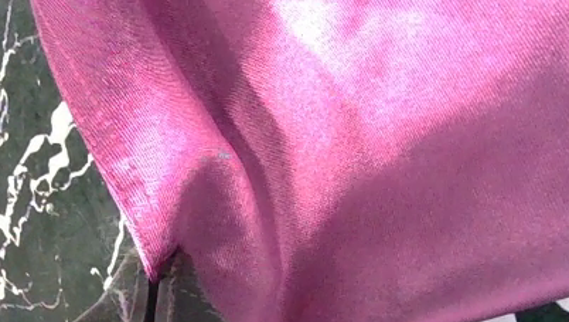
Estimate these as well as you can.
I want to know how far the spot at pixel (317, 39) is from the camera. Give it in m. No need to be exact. 0.16m
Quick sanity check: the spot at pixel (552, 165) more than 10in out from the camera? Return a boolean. False
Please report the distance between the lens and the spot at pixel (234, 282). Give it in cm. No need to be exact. 17cm
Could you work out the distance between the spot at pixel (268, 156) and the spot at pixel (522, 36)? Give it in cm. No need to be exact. 7cm
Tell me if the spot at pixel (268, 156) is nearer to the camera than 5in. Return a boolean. False
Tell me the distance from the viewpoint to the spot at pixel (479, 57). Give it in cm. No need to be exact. 14cm
